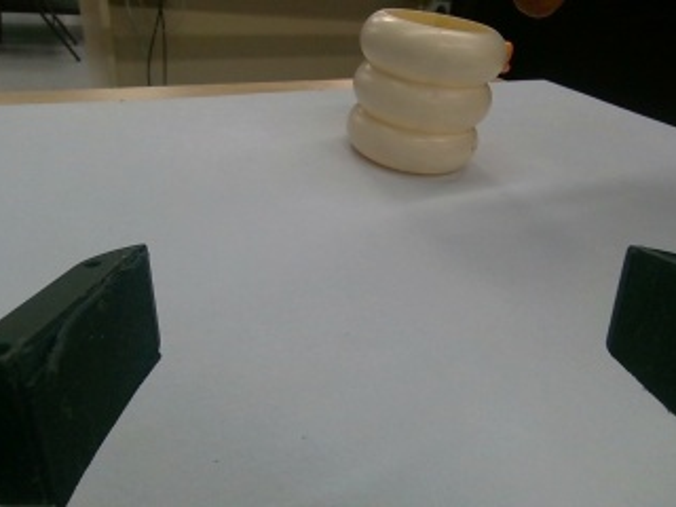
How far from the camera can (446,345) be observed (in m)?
0.206

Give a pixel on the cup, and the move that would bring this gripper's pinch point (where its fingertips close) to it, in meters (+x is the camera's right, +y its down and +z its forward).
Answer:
[429,89], offset (0.053, -0.112, 0.197)

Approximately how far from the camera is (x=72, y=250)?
0.731 ft

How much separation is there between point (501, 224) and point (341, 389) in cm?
18.2

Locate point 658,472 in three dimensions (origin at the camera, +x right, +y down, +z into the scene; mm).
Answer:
(117, 80, 167)

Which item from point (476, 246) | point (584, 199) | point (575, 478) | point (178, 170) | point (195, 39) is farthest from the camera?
point (195, 39)

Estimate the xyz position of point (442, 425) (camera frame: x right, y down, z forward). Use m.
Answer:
(0.039, 0.064, 0.170)

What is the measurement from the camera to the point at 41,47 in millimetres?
2872

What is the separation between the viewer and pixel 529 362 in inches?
8.05

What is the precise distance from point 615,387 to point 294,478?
14.5cm

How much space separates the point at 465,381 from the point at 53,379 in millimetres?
162

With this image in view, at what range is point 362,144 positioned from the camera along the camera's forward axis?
34.5 centimetres

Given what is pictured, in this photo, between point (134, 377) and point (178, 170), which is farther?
point (178, 170)

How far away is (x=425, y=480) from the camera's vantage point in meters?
0.152

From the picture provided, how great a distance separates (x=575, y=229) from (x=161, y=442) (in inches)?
11.31

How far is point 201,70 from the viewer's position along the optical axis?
152.4 cm

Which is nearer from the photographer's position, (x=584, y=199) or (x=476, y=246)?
(x=476, y=246)

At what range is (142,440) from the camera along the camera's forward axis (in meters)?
0.150
